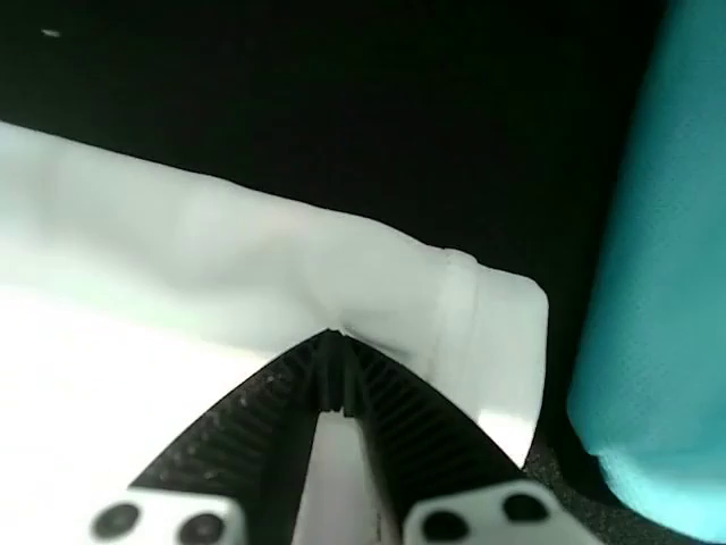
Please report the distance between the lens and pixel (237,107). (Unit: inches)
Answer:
Around 5.7 in
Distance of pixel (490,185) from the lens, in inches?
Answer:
Around 5.8 in
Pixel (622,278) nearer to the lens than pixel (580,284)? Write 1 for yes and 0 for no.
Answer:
1
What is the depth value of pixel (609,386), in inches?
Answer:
Around 5.0 in
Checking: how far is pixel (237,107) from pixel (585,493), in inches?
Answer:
Around 6.2 in
